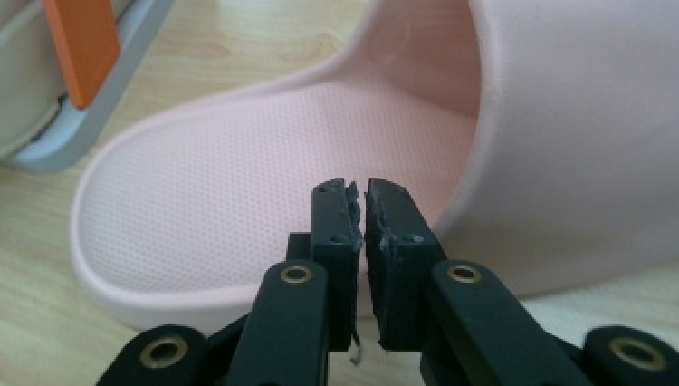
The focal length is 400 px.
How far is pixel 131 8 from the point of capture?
0.21 m

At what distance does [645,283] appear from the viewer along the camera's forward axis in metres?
0.14

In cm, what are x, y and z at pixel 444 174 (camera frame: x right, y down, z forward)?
(4.1, -0.7, 15.8)

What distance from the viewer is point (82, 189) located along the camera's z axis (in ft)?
0.56

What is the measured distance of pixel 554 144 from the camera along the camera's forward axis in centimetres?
7.6

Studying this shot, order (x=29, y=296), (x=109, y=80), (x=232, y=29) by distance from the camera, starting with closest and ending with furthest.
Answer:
(x=29, y=296)
(x=109, y=80)
(x=232, y=29)

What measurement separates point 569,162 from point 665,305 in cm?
9.5

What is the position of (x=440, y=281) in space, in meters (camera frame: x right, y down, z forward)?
(0.018, 0.015, 0.069)

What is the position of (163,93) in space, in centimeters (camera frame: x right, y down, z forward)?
(-9.1, -5.1, 19.9)

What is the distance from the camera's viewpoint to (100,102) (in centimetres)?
18.9

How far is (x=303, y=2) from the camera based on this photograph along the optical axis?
21.4 cm

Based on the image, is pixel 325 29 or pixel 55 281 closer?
pixel 55 281

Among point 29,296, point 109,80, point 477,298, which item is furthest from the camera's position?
point 109,80

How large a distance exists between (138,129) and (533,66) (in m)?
0.18

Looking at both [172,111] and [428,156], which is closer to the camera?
[428,156]

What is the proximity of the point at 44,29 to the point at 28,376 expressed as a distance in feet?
0.48

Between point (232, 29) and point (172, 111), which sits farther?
point (232, 29)

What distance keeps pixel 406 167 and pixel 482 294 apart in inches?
4.01

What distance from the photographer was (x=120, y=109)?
0.20m

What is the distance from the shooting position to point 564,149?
0.250ft

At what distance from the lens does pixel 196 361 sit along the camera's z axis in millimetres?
55

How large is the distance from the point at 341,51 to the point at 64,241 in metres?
0.15

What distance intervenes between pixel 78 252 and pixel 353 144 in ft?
0.40
